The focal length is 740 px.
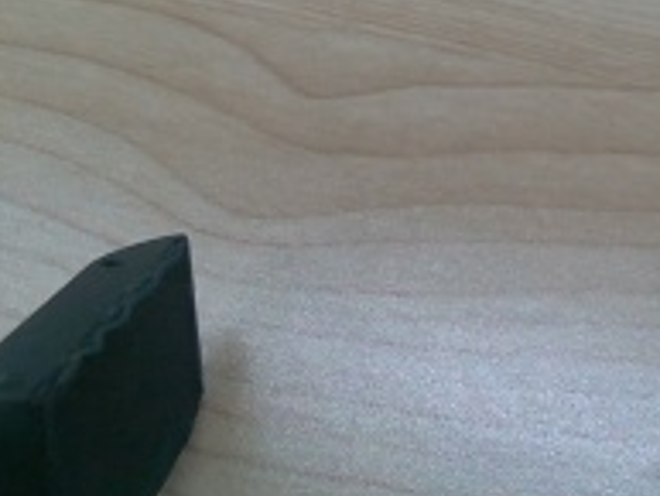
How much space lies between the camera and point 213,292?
11.2 cm

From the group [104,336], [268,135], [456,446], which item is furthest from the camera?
[268,135]

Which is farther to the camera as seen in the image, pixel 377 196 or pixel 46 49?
pixel 46 49

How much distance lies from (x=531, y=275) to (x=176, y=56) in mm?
73

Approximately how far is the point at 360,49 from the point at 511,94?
0.092 feet

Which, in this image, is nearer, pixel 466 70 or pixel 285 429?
pixel 285 429

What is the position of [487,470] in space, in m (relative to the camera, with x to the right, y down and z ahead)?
(0.021, 0.029, 0.096)

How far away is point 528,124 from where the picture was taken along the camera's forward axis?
12.0cm

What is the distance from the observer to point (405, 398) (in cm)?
10.2

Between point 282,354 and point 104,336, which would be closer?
point 104,336

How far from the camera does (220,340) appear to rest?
0.357 feet

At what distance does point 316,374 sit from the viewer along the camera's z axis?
0.105 meters

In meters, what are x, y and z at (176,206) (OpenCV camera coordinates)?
(-0.023, -0.006, 0.120)

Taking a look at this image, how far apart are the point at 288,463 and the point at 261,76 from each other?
66 millimetres

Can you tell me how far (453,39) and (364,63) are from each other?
0.017 m

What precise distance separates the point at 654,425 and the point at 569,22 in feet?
0.240

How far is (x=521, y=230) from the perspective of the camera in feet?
0.365

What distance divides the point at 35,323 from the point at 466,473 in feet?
0.181

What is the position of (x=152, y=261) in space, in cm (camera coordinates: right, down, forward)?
(-1.9, 0.1, 8.6)

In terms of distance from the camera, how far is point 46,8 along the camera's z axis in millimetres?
144

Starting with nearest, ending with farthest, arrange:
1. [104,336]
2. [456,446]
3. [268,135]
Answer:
[104,336], [456,446], [268,135]

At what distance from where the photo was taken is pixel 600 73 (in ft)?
0.405

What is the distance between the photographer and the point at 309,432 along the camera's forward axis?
3.98 inches
